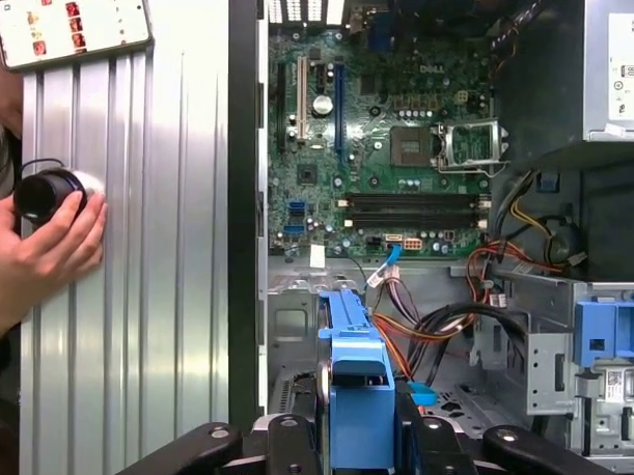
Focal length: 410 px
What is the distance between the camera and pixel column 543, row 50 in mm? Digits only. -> 349
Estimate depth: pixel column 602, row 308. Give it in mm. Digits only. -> 285
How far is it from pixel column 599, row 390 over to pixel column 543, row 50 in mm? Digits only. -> 278
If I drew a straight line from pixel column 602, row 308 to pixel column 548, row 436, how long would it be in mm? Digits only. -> 112
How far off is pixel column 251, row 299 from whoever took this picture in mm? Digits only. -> 280
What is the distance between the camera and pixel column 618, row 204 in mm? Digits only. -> 387
